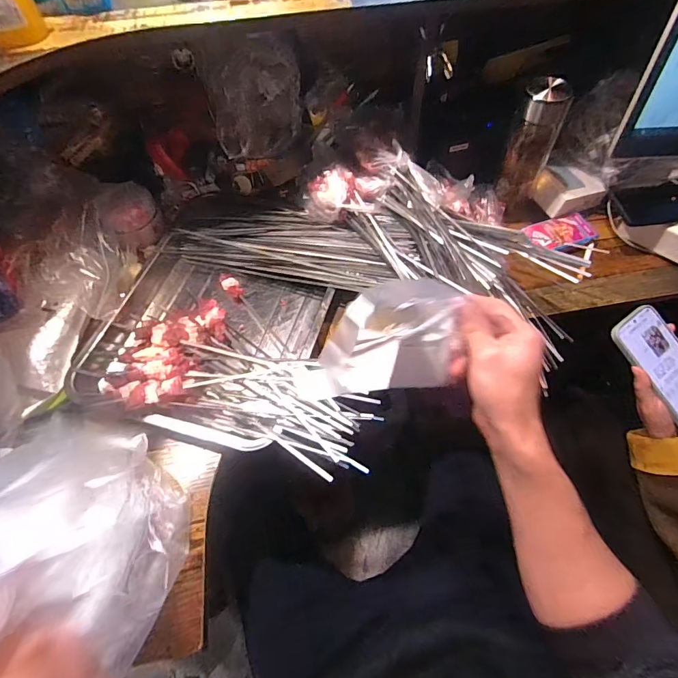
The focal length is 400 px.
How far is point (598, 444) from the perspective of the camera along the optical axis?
1.972 ft

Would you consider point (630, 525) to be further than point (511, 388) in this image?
Yes

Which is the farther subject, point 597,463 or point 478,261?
point 597,463

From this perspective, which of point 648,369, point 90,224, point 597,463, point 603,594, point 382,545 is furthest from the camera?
point 382,545

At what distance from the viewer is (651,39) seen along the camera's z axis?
0.513 meters

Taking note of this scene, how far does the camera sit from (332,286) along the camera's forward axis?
56.6 centimetres

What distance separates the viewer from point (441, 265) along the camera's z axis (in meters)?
0.522

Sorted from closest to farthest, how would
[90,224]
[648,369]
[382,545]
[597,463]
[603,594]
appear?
[603,594] < [648,369] < [90,224] < [597,463] < [382,545]

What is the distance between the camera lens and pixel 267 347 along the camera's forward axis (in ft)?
1.822

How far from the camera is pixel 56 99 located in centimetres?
59.1

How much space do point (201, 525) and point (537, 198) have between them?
67.1cm

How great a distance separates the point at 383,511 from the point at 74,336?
0.881 m

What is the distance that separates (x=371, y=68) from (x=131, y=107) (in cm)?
38.9

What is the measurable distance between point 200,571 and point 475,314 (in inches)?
15.15

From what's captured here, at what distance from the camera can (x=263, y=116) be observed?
64.9cm

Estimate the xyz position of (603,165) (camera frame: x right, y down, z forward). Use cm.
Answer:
(43.7, -28.7, 63.6)

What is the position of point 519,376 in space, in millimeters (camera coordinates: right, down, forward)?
(155, 31, 338)

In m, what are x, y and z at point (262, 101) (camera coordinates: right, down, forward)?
(-0.118, -0.372, 0.622)

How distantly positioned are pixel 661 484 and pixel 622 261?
13.01 inches

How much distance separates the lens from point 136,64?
60.7 centimetres

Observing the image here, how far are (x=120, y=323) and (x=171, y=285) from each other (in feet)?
0.316

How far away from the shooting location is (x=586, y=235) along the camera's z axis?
24.34 inches

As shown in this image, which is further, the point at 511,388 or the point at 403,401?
the point at 403,401
